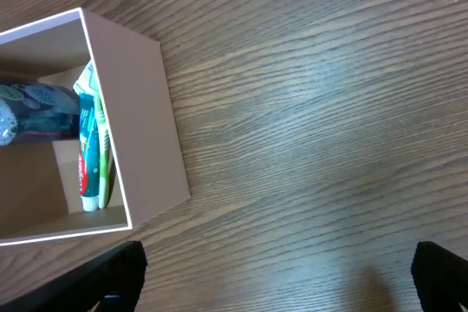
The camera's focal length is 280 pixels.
1. how far is the box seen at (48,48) in front of gripper along the direction its pointing
Use inches.
Approx. 8.9 inches
2. Test item: indicate whether the box is located left or right of the gripper.
Left
